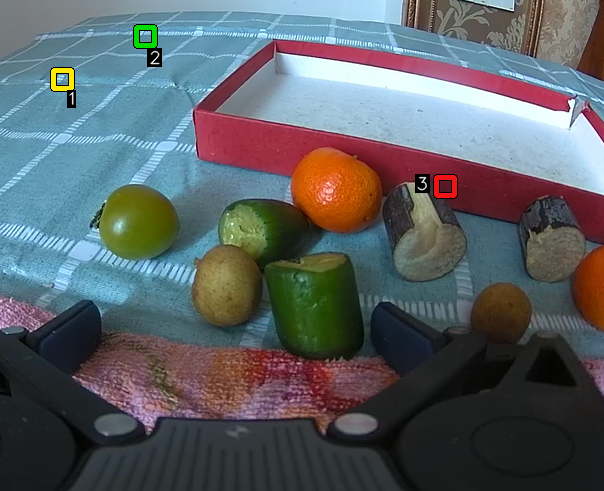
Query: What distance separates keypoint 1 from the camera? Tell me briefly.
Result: The distance between the lens and keypoint 1 is 0.347 meters.
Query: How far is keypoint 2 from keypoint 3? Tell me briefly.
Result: The direct distance between keypoint 2 and keypoint 3 works out to 0.471 meters.
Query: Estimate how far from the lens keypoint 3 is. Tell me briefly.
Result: Keypoint 3 lies at roughly 0.212 meters from the camera.
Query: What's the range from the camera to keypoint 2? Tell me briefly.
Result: Seen from the camera, keypoint 2 lies at a depth of 0.481 meters.
